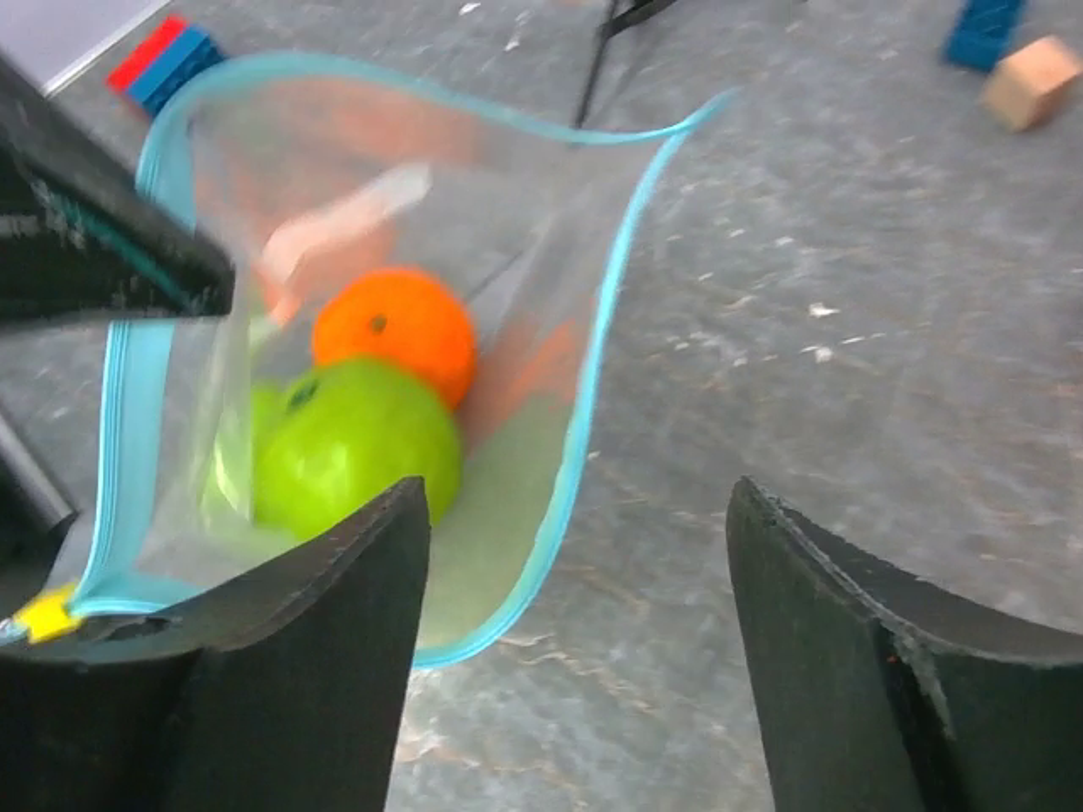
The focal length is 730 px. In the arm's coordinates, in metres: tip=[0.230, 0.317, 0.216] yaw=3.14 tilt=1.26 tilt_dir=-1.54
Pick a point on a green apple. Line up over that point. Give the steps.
Green apple: pixel (357, 432)
Where the gripper would land: (634, 606)
Offset right in the picture: about -0.087 m
Offset up in the picture: about 0.046 m
Picture right, in the arm's axes = (cos(yaw), sin(yaw)) = (cos(3.14), sin(3.14)) = (-1.000, 0.002)
Picture up, in the arm's axes = (-sin(yaw), cos(yaw)) = (-0.002, -1.000)
Move = offset right * picture right + offset up * picture up = -0.087 * (-1.000, 0.002) + 0.046 * (-0.002, -1.000) = (0.087, -0.046) m
Target = tip + move = (0.230, 0.317) + (0.087, -0.046) = (0.317, 0.271) m
Length of the move = sqrt(0.087^2 + (-0.046)^2) = 0.098 m
Already lined up (within 0.02 m)? 0.098 >= 0.02, so no
